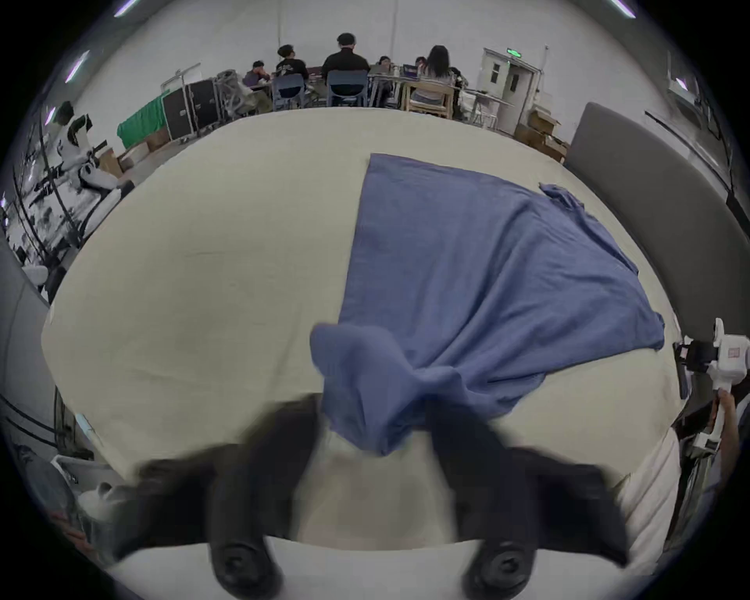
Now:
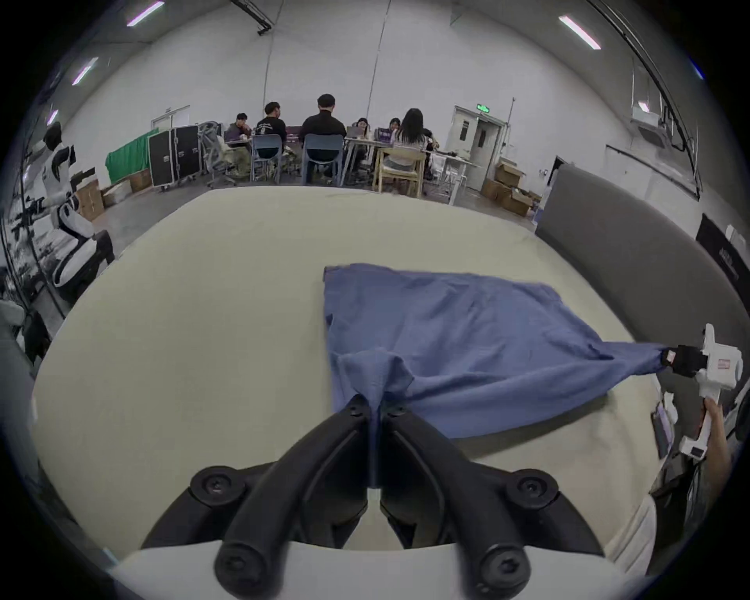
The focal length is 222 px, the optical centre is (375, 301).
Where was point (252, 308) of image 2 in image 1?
[294, 166]
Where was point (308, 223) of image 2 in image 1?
[341, 124]
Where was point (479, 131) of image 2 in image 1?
[511, 75]
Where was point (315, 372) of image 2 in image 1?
[355, 194]
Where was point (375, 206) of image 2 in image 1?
[405, 118]
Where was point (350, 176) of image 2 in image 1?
hidden
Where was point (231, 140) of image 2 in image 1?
[251, 86]
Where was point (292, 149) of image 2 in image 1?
[315, 87]
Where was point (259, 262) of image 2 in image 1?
[298, 145]
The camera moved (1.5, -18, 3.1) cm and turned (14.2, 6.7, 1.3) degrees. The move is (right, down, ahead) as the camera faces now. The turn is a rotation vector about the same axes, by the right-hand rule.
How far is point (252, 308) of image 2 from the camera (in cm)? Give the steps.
Same point in image 1: (294, 166)
Lens distortion: too large to triangulate
Depth by eye ≈ 37.2 cm
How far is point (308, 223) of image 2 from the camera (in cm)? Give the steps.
Same point in image 1: (341, 124)
Lens distortion: too large to triangulate
Depth by eye ≈ 67.4 cm
